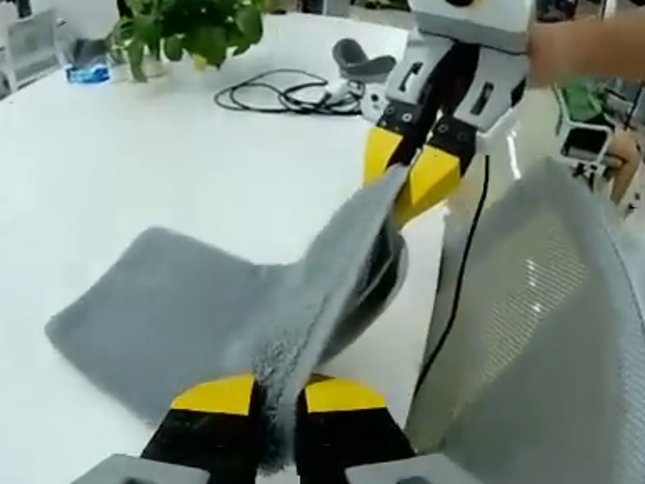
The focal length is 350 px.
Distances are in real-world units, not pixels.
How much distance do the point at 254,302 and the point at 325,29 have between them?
4.440ft

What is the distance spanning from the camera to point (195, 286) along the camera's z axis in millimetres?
338

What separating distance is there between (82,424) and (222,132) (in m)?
0.489

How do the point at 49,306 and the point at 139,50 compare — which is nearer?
the point at 49,306

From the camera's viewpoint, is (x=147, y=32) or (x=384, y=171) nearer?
(x=384, y=171)

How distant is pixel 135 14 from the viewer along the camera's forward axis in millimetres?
568

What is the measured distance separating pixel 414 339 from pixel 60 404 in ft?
1.091

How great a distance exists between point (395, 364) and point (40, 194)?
1.745 ft

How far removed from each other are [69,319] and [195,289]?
141 millimetres

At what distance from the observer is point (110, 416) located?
0.751 ft

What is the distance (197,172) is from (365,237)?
39.5 cm

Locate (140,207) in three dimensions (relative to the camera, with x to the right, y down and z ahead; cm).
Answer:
(-23.3, -4.1, 41.1)

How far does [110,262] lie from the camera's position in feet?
1.121

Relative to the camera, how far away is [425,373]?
0.986 feet

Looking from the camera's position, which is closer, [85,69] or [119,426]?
[119,426]

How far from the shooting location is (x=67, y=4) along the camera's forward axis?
213.5 cm

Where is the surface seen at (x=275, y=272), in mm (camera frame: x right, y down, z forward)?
(-48, 32, 363)

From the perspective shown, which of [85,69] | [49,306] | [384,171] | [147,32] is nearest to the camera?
[384,171]

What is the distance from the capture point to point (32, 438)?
0.624ft

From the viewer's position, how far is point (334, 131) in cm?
60.1

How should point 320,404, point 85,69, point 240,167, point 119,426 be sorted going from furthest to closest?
point 85,69
point 240,167
point 119,426
point 320,404

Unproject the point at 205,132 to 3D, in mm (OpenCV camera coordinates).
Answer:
(-199, -186, 561)

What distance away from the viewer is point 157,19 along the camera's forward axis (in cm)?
54.7
